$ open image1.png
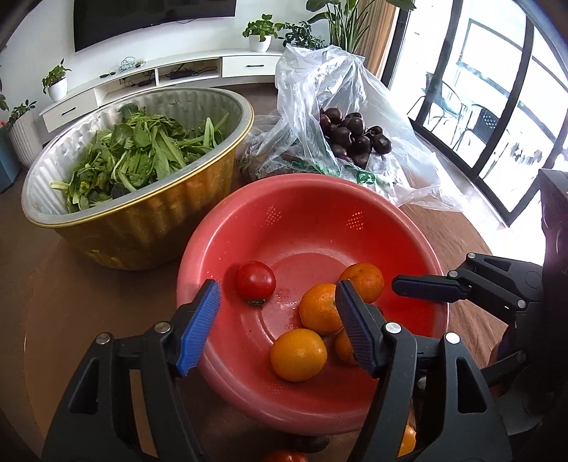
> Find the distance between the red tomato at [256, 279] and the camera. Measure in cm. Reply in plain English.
It's about 15.7 cm away.
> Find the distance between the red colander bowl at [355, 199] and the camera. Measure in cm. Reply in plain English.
Roughly 18.9 cm.
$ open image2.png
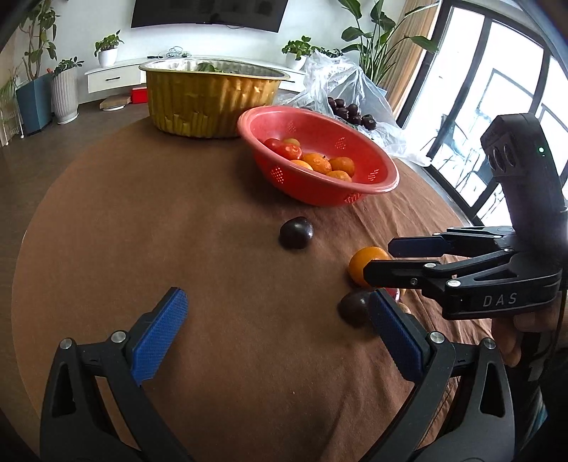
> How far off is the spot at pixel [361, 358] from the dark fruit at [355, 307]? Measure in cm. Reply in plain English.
Close to 4.1 cm.
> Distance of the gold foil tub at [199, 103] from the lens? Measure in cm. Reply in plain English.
23.2 cm, roughly.
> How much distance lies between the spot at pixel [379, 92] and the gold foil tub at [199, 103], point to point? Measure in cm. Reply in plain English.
Roughly 37.7 cm.
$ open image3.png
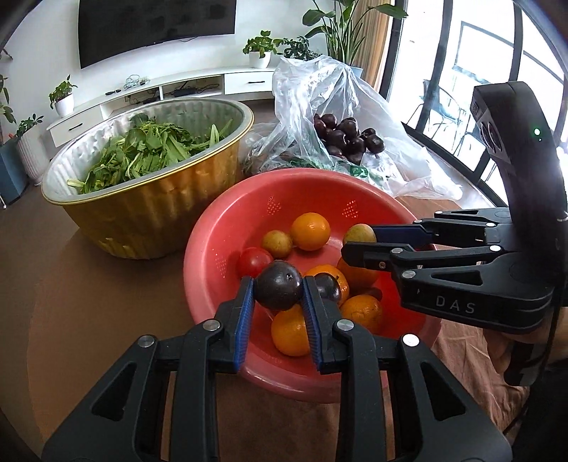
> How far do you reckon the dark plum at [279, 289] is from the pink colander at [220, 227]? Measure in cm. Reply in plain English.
Somewhere around 7.6 cm.
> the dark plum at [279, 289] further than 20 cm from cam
Nope
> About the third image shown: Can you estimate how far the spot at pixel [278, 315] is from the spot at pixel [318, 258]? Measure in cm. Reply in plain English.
Just about 8.2 cm.
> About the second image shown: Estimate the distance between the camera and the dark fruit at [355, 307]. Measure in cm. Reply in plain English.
It's roughly 14.4 cm from the lens.
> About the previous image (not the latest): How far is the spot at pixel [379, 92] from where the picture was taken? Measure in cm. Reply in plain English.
Estimated at 37.3 cm.
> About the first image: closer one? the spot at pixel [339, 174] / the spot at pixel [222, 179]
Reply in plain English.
The spot at pixel [222, 179] is nearer.
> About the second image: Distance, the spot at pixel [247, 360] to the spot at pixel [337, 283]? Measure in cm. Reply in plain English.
My estimate is 9.6 cm.
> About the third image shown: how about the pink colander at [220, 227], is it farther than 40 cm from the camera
Nope
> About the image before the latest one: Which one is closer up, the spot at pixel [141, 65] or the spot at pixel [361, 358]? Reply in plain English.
It looks like the spot at pixel [361, 358] is nearer.
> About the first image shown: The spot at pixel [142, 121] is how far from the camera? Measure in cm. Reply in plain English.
Estimated at 19.7 cm.
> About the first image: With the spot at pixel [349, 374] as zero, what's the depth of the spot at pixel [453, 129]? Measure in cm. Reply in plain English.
The spot at pixel [453, 129] is farther by 140.4 cm.
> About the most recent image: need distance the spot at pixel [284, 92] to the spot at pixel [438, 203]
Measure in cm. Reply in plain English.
Estimated: 30.6 cm.
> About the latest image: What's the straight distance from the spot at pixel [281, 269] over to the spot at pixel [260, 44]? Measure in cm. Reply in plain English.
Approximately 185.9 cm.
